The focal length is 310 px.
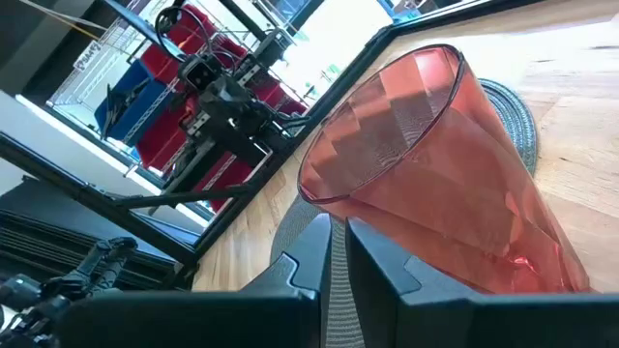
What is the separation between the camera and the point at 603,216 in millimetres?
188

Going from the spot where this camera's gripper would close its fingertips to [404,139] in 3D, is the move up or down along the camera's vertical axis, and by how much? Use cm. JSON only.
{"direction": "up", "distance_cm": 3.5}

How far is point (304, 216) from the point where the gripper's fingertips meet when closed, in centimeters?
39.6

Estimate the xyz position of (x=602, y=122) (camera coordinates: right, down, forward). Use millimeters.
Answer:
(214, -39, 226)

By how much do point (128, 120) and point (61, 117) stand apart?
0.871 metres

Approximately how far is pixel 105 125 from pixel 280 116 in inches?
82.23

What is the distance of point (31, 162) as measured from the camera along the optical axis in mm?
628

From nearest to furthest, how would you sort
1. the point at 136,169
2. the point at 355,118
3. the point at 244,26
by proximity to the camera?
the point at 355,118 → the point at 244,26 → the point at 136,169

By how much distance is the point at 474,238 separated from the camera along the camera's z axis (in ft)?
0.389

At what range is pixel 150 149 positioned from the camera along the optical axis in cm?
239.9

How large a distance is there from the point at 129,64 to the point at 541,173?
9.627 ft

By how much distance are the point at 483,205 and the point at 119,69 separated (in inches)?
118.84

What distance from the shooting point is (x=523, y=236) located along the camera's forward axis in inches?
5.18

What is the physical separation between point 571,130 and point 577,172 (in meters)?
0.044

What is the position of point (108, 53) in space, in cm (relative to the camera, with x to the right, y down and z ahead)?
(-159.8, -97.0, 247.2)

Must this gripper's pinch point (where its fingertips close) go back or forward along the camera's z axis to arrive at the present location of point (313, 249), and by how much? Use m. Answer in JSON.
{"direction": "back", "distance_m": 0.033}

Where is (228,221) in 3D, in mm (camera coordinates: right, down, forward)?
(-206, 119, 802)

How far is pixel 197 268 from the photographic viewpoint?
77.0 centimetres

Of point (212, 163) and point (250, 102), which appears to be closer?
point (250, 102)

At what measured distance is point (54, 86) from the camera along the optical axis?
2.566 m

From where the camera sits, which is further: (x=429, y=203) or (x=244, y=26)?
(x=244, y=26)

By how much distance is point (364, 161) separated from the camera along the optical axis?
15.4cm

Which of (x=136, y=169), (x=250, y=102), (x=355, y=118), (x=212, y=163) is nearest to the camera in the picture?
(x=355, y=118)

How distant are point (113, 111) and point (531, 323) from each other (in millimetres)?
2702

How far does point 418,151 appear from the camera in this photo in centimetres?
10.0

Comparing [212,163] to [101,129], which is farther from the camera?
[101,129]

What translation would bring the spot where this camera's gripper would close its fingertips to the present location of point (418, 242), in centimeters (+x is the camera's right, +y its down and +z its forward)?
(2.9, 0.6, 0.4)
